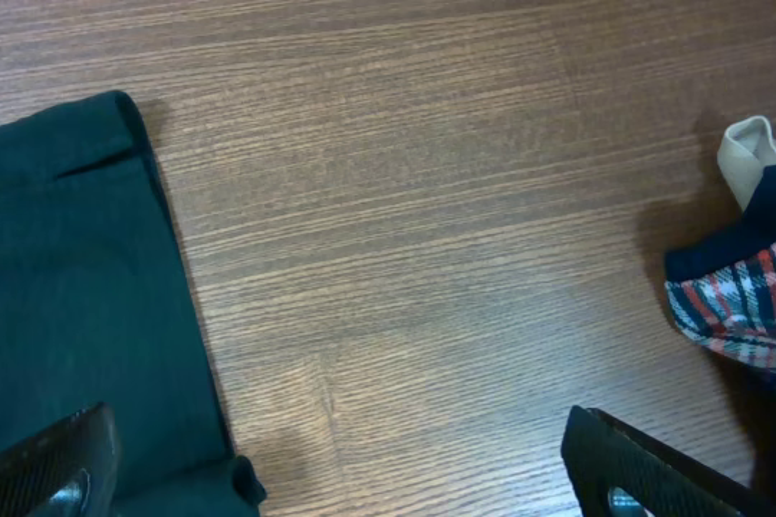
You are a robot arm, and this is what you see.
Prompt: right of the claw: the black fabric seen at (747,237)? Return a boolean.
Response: true

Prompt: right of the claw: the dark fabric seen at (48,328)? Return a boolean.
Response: false

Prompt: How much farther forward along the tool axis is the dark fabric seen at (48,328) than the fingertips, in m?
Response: 0.116 metres

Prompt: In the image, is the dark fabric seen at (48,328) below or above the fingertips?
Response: above

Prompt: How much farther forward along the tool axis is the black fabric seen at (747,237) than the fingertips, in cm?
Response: 13.3 centimetres

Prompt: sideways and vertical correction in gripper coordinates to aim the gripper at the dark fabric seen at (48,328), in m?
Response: left by 0.147 metres and down by 0.053 metres

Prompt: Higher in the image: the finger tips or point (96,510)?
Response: the finger tips

